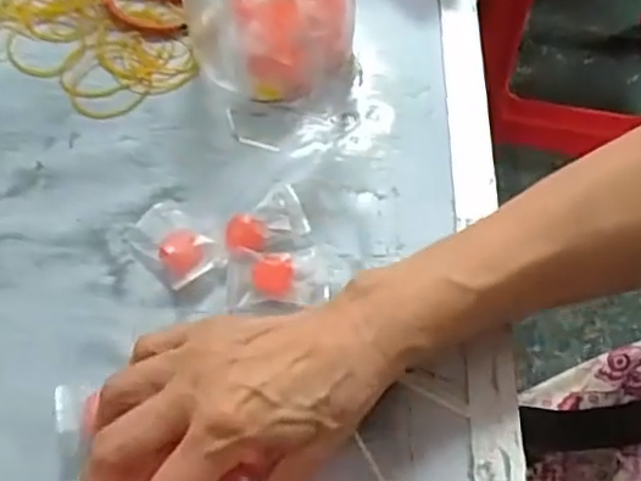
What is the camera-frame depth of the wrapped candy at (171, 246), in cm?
39.1
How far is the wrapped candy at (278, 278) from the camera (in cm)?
38.3
